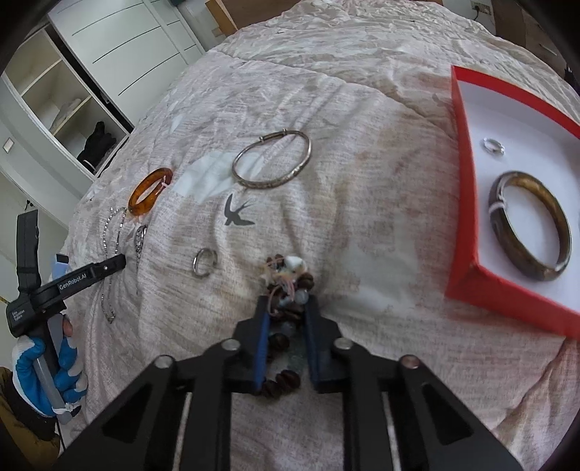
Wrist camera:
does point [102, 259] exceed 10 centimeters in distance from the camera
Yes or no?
yes
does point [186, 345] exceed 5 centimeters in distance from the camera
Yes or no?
yes
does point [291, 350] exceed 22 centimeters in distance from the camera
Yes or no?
no
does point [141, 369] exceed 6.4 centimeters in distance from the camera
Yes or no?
yes
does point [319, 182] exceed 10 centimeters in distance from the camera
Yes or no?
yes
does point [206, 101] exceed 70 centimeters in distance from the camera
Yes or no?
no
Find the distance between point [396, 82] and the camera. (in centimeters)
roughly 16.0 centimeters
